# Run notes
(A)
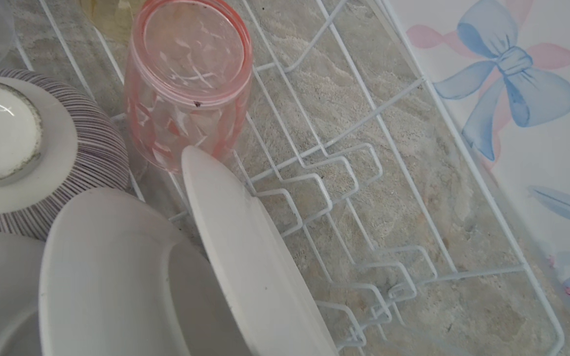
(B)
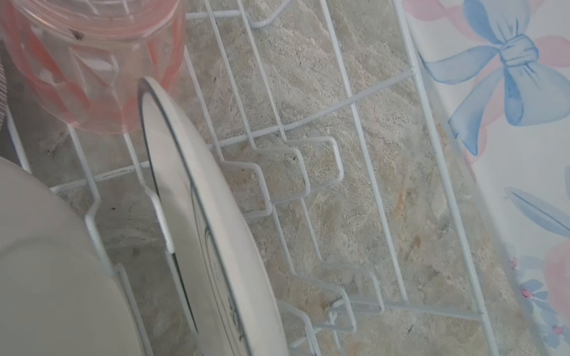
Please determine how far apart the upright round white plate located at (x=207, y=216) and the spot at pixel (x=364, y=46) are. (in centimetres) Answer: 30
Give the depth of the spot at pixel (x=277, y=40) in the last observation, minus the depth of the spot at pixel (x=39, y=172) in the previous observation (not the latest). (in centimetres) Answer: 10
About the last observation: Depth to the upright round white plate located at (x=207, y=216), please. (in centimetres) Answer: 7
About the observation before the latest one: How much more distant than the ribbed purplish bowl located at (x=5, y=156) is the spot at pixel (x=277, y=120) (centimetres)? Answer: 15
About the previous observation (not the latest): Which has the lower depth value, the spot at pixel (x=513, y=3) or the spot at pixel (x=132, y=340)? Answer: spot at pixel (x=132, y=340)
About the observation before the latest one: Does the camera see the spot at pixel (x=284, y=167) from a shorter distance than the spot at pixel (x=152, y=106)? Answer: No.
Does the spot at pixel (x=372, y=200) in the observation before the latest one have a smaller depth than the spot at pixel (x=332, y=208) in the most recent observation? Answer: No.
